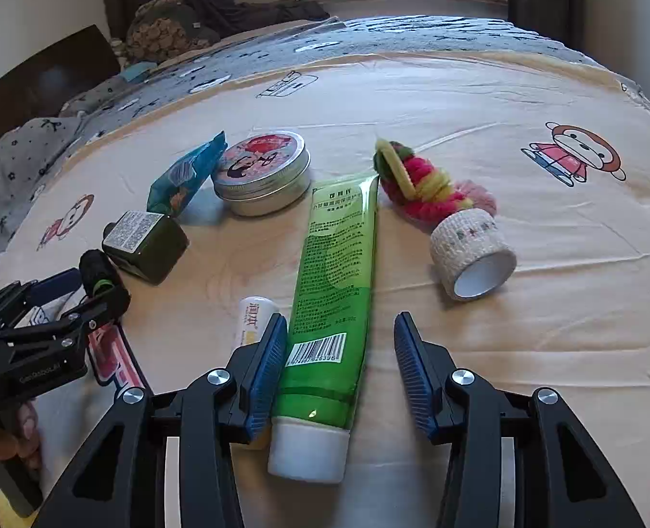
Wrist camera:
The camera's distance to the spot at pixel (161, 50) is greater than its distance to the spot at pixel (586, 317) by 969 mm.
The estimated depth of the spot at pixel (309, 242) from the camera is 153 mm.
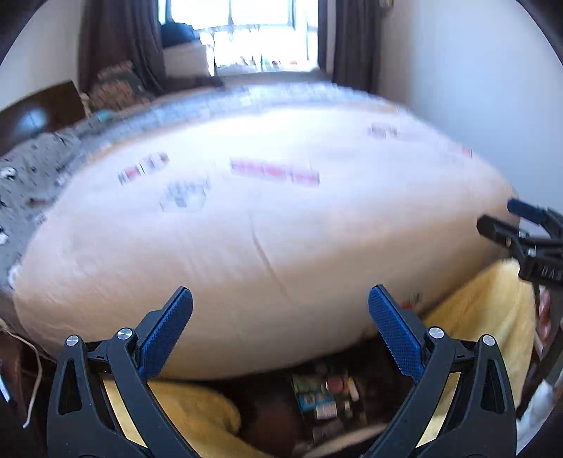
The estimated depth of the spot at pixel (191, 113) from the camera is 647 mm.
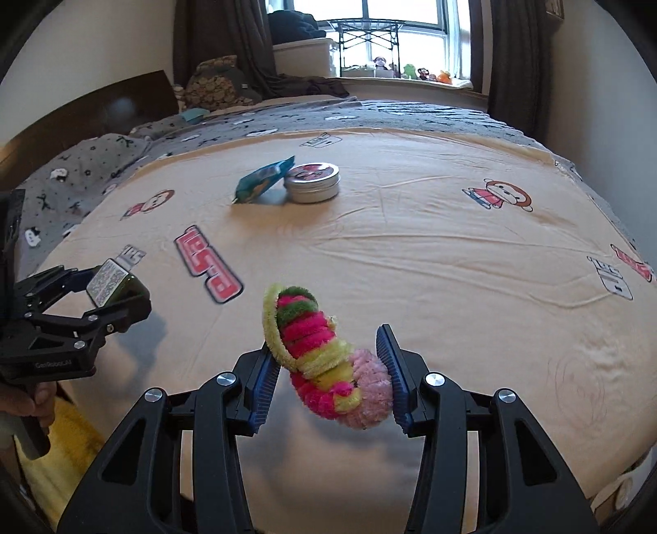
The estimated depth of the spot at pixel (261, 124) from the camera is 683 mm.
